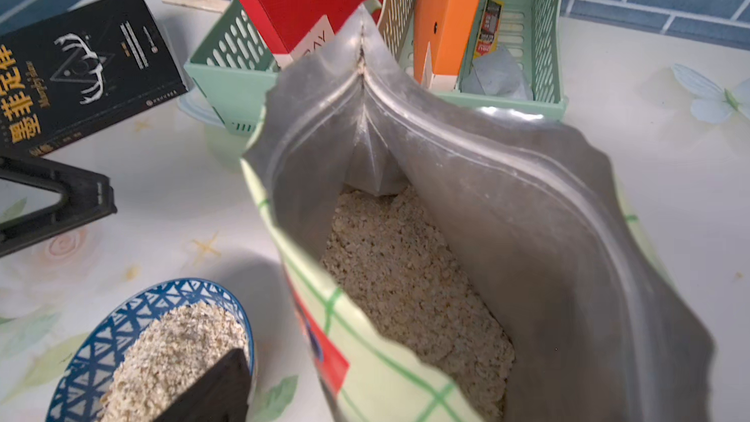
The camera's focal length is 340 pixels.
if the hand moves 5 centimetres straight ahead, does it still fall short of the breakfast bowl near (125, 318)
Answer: Yes
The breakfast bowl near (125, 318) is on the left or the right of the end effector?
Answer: Left
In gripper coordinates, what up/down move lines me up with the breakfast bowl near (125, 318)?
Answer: Down by 10.4 centimetres
